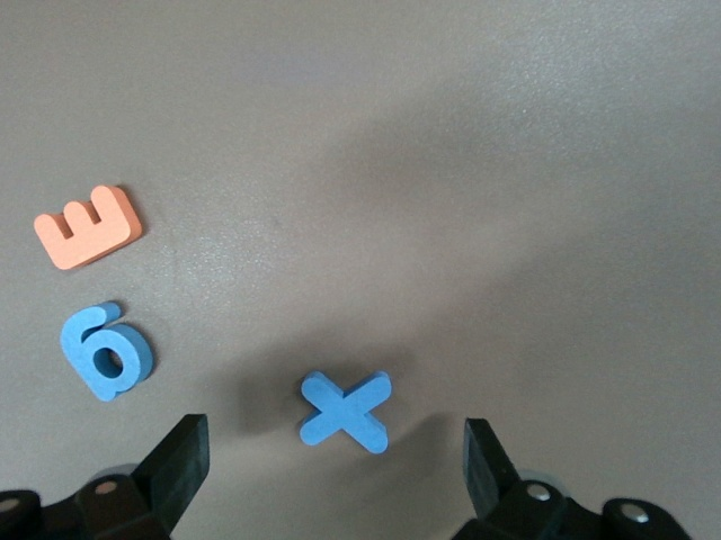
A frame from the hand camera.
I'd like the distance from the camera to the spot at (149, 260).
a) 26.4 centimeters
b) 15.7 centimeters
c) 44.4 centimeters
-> b
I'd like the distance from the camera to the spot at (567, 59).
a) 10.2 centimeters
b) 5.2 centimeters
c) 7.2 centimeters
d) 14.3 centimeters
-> d
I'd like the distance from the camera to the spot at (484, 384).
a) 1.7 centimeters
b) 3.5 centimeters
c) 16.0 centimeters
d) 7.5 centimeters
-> c
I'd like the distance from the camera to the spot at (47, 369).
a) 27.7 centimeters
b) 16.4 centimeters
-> b
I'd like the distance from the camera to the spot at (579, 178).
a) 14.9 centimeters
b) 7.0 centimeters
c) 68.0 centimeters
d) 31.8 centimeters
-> a
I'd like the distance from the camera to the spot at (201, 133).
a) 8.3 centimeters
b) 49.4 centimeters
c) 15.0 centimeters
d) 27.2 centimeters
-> c
